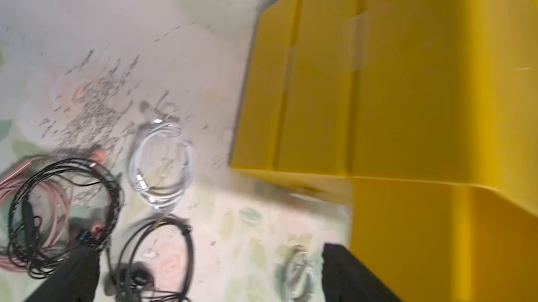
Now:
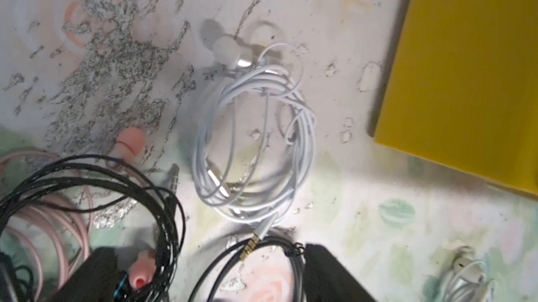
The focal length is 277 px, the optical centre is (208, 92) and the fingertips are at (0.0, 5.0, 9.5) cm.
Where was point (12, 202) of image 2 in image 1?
[38, 176]
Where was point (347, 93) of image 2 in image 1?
[215, 142]
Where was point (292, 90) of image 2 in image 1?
[182, 134]
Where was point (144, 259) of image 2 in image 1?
[98, 222]
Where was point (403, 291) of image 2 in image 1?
[261, 273]
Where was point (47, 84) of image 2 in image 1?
[60, 124]
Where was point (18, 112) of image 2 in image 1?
[43, 137]
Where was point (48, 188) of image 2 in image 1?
[57, 171]
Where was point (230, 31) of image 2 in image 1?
[153, 106]
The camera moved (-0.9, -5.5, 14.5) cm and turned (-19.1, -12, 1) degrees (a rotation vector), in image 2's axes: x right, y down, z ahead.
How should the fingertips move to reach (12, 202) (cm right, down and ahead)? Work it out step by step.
In image 1: (38, 176)
Lens distortion: small
Corrected for the turn = (38, 176) rotated by (19.1, 12, -1) degrees = (115, 80)
Disparity in y = 80 - 202 = -122 px
Pixels from centre = 80 - 92 = -12 px
Depth = (focal length * move down - pixels from centre * move ahead) / disparity = (277 * (-5.5) - (-12) * 14.5) / (-122) = (-1523.5 - (-174)) / (-122) = -1349.5 / (-122) = 11.1 cm
Right of the camera: about -7.8 cm
Down from the camera: about 4.1 cm
Offset = (right, down, depth) - fingertips = (-7.8, 4.1, 11.1) - (0.0, 5.0, 9.5) = (-7.8, -0.9, 1.6) cm
Between the fingers? no
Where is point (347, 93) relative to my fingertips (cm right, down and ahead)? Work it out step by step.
In image 1: (215, 142)
Lens distortion: small
Corrected for the turn = (215, 142) rotated by (19.1, 12, -1) degrees = (275, 48)
Disparity in x = 275 - 347 = -72 px
Pixels from centre = 275 - 208 = 67 px
Depth = (focal length * move right - pixels from centre * move ahead) / disparity = (277 * (-0.9) - 67 * 14.5) / (-72) = (-249.3 - 971.5) / (-72) = -1220.8 / (-72) = 17.0 cm
Right of the camera = (x - centre x) * depth / focal length = (347 - 208) * 17.0 / 277 = 8.5 cm
Down from the camera = (y - centre y) * depth / focal length = (93 - 92) * 17.0 / 277 = 0.1 cm
Offset = (right, down, depth) - fingertips = (8.5, 0.1, 17.0) - (0.0, 5.0, 9.5) = (8.5, -4.9, 7.5) cm
Between the fingers? no
